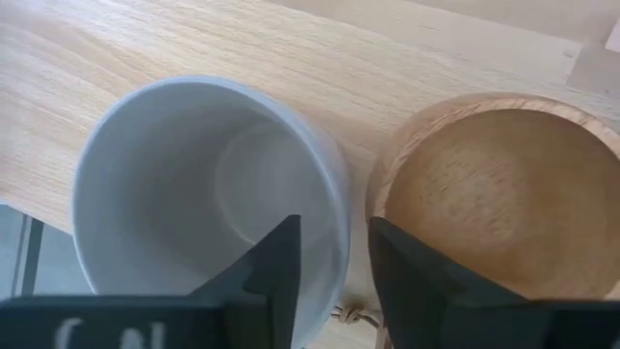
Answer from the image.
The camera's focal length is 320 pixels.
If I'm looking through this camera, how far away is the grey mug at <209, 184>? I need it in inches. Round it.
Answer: About 8in.
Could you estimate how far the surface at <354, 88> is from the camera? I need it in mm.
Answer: Estimated at 184mm.
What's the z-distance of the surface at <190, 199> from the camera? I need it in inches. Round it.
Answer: Estimated at 7in.
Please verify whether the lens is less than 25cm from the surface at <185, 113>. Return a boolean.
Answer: true
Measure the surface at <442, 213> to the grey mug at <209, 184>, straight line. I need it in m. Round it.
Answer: Around 0.13m, point to point.
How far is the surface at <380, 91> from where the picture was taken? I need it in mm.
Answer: Approximately 181mm.
